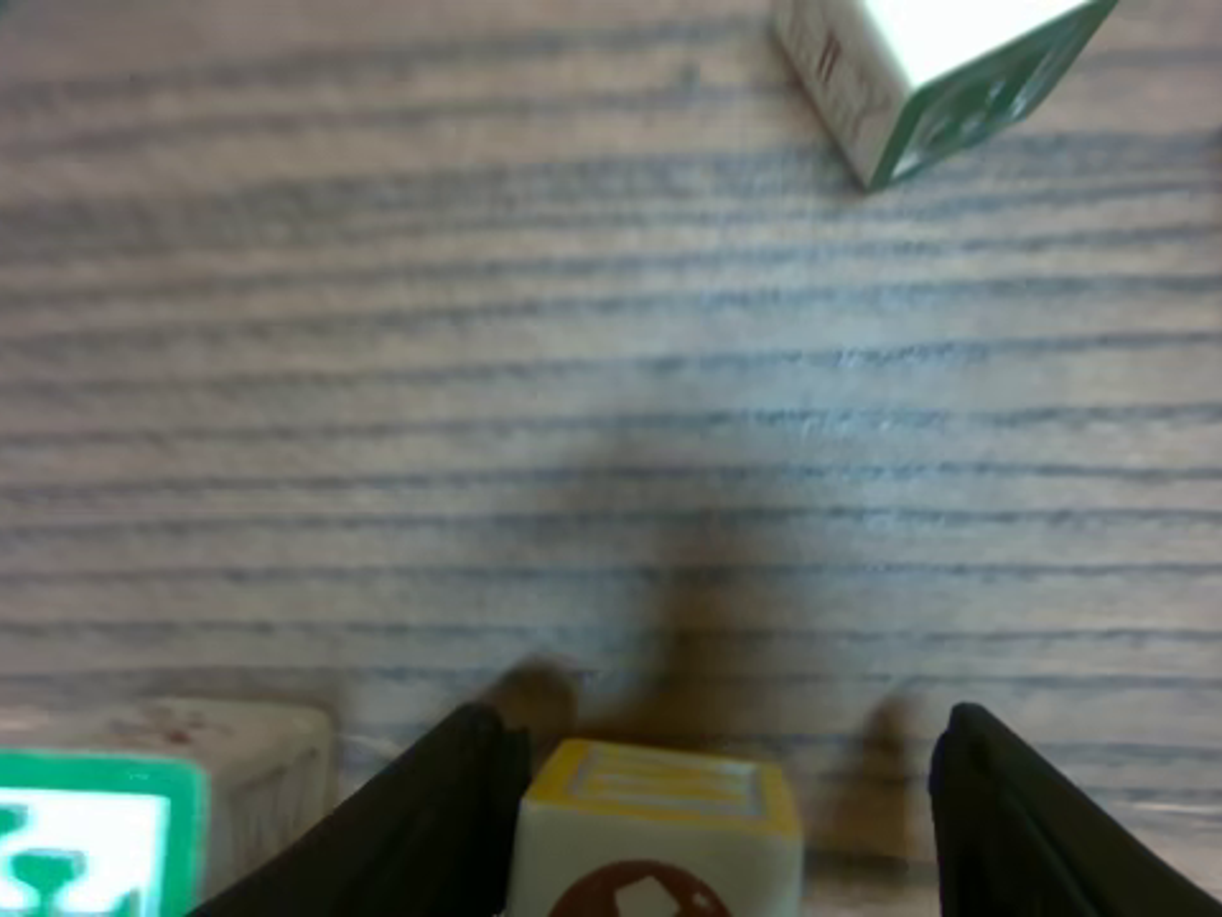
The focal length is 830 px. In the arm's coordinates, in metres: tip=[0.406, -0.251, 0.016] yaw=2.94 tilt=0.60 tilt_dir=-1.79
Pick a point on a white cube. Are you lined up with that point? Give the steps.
White cube: at (658, 829)
Spot straight below the gripper: (693, 752)
Error right in the image: about -0.003 m
Error up in the image: about -0.004 m
Image right, in the arm's axes = (cos(yaw), sin(yaw)) = (cos(2.94), sin(2.94)) = (-0.980, 0.200)
Image up, in the arm's axes = (-sin(yaw), cos(yaw)) = (-0.200, -0.980)
Move = error right * image right + error up * image up = -0.003 * (-0.980, 0.200) + (-0.004) * (-0.200, -0.980) = (0.004, 0.003) m
Target = tip + move = (0.406, -0.251) + (0.004, 0.003) = (0.410, -0.248) m
Distance to move = sqrt(0.004^2 + 0.003^2) = 0.005 m
Lined up (within 0.02 m)? 0.005 < 0.02, so yes
